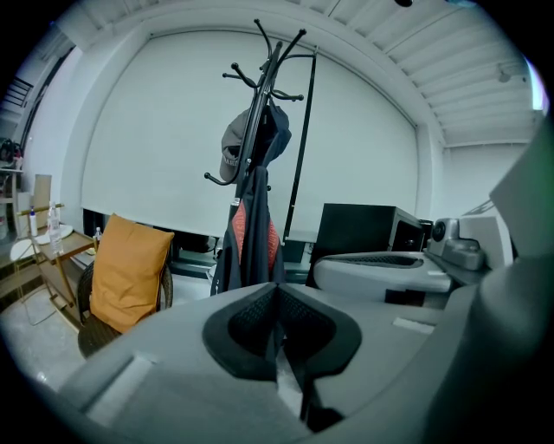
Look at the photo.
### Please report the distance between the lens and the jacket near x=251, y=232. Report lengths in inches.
That's 9.1in.

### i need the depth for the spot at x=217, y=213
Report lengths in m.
It's 0.716m away.

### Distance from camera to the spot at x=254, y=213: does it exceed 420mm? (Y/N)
N

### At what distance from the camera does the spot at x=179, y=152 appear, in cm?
About 61.3cm from the camera.

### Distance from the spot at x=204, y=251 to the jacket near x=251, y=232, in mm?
Roughly 1379mm in a straight line.

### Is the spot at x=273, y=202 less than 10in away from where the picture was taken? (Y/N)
N

